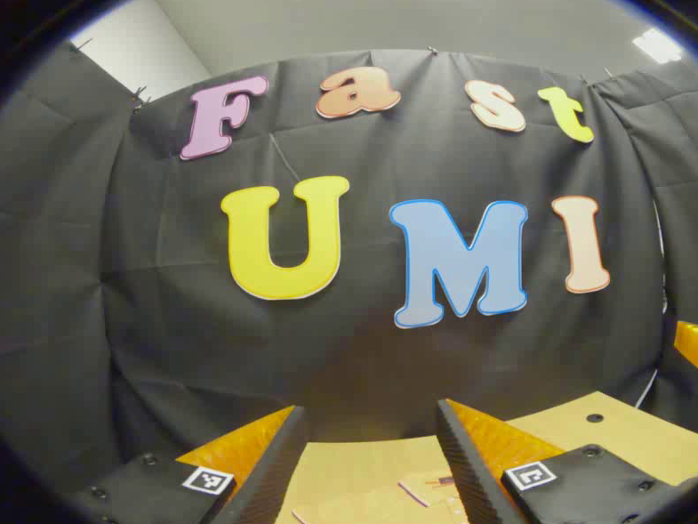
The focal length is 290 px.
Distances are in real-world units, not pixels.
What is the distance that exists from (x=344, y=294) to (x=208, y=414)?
0.586 m

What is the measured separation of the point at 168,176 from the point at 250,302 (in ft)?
1.800

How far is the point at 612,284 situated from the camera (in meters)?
0.642

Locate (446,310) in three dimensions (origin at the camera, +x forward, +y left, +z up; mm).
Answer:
(661, -240, -133)

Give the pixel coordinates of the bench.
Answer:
[626, 437]

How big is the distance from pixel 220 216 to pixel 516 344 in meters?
0.898

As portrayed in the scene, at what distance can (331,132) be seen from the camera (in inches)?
28.89

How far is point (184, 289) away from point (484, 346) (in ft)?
2.725

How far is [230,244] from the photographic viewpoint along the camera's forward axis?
2.308ft

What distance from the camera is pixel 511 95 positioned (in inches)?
28.45

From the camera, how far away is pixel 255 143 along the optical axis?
2.445 feet

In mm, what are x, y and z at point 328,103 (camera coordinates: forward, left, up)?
(757, 72, 558)

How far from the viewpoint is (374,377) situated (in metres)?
0.654

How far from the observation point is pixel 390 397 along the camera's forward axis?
0.647 m

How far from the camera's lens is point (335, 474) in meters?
0.504
